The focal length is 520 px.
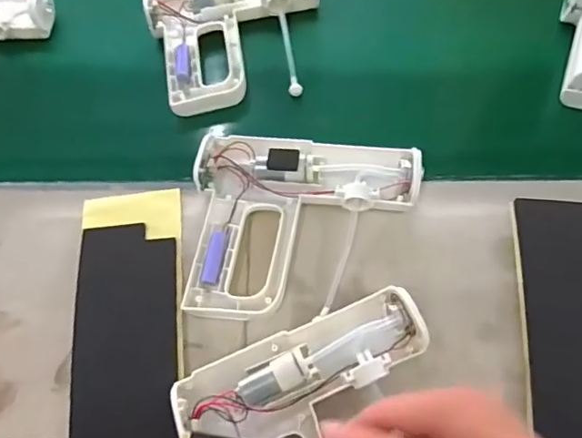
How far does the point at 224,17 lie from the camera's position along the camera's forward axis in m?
0.625

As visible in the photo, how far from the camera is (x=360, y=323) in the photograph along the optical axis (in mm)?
451

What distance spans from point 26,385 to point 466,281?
0.411 meters

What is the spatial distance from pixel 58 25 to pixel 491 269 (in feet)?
1.984

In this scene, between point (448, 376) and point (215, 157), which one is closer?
point (448, 376)

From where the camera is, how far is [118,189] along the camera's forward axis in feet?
1.781

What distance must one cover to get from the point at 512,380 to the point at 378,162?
0.768ft

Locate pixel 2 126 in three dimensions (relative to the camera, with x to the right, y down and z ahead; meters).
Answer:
(-0.345, -0.110, 0.626)

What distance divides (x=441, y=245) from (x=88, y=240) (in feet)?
1.132

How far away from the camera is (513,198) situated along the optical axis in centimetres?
51.6

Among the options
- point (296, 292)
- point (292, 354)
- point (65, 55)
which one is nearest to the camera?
point (292, 354)

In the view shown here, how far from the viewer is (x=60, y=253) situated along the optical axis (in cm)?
50.0

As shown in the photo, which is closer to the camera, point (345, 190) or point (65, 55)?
point (345, 190)

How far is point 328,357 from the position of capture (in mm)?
438

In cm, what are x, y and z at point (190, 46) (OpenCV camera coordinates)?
(-11.7, -20.1, 61.0)

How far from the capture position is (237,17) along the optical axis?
0.630m

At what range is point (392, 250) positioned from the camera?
1.669ft

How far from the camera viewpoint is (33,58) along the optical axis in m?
0.645

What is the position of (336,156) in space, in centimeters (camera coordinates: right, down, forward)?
(4.6, -6.4, 52.8)

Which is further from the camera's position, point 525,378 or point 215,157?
point 215,157

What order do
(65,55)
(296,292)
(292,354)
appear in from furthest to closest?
(65,55) → (296,292) → (292,354)

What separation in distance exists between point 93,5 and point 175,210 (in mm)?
358

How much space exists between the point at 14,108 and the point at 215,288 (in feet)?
1.186
